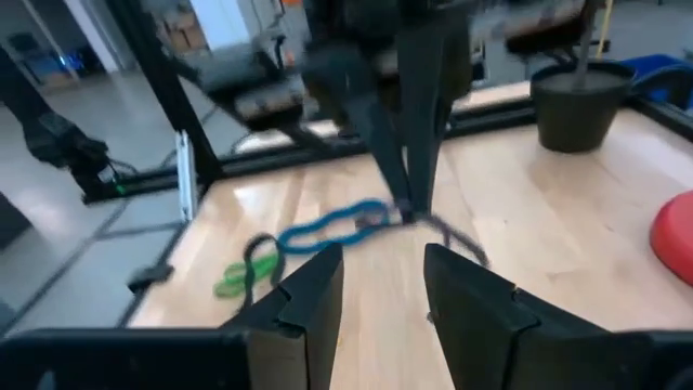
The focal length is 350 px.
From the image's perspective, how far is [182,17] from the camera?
464.6 centimetres

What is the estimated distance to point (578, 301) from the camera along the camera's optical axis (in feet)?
1.002

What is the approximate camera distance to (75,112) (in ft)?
14.081

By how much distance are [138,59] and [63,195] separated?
10.569 feet

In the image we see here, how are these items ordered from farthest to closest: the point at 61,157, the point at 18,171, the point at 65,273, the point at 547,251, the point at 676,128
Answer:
1. the point at 18,171
2. the point at 65,273
3. the point at 61,157
4. the point at 676,128
5. the point at 547,251

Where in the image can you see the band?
(449, 235)

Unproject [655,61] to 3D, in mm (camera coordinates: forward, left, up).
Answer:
(2029, -1796, 791)

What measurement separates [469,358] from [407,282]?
0.975 feet

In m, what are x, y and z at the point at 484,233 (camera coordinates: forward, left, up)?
(0.397, -0.155, -0.042)

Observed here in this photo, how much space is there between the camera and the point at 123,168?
28.29 inches

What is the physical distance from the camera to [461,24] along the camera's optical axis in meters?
0.143

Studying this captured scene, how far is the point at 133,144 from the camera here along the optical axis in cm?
306.3

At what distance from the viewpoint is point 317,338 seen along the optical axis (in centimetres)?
6.7

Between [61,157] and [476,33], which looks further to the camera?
[61,157]

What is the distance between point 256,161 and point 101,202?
33.2cm

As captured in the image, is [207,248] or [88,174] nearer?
[207,248]

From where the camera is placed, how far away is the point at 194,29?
4729 millimetres

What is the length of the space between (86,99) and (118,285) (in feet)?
13.631
